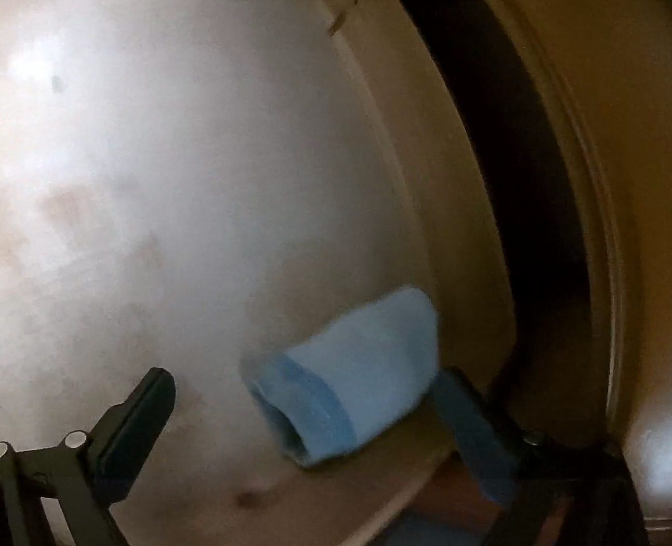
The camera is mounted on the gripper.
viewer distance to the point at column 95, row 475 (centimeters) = 5
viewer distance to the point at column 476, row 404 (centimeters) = 8
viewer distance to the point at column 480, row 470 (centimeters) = 7
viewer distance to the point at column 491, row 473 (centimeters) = 7
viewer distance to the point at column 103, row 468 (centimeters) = 5
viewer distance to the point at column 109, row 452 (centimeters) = 6
